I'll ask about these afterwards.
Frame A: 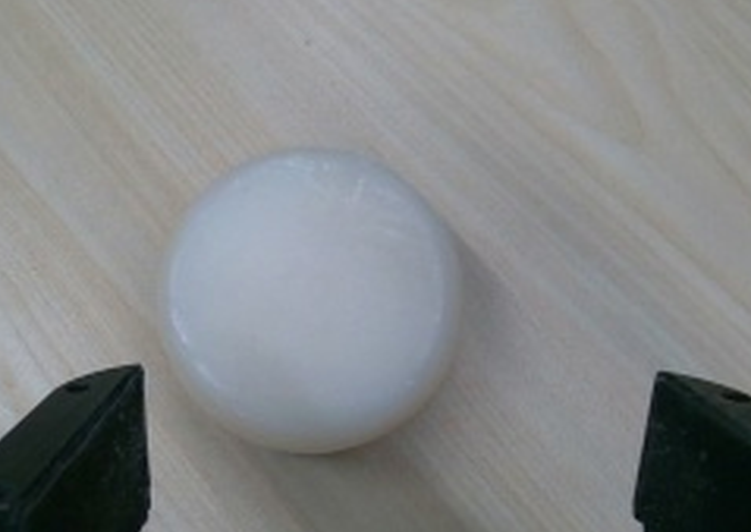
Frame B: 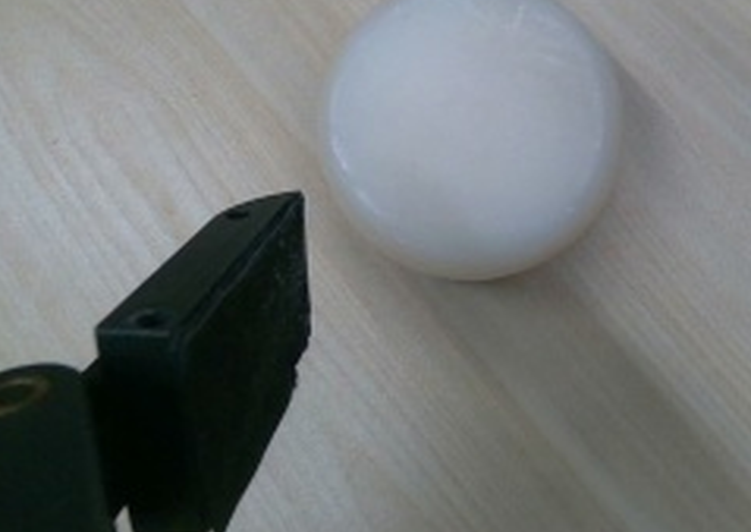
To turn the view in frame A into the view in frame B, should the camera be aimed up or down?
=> down
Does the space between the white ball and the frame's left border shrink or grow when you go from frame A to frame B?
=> grow
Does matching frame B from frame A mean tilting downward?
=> yes
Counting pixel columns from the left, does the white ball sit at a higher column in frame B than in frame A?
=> yes
